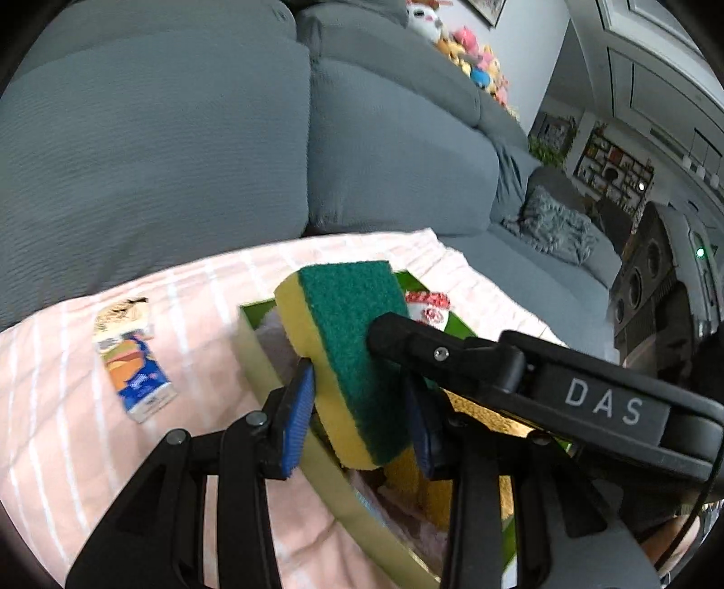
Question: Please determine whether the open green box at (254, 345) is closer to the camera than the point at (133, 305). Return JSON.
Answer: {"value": true}

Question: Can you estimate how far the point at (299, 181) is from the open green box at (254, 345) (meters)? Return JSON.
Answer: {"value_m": 0.290}

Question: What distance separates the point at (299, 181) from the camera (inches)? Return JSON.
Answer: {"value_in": 15.1}

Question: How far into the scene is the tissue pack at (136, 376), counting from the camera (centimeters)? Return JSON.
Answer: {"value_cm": 16.6}

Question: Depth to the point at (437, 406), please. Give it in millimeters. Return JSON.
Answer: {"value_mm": 87}

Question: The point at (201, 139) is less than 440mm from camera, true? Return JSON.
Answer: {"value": true}

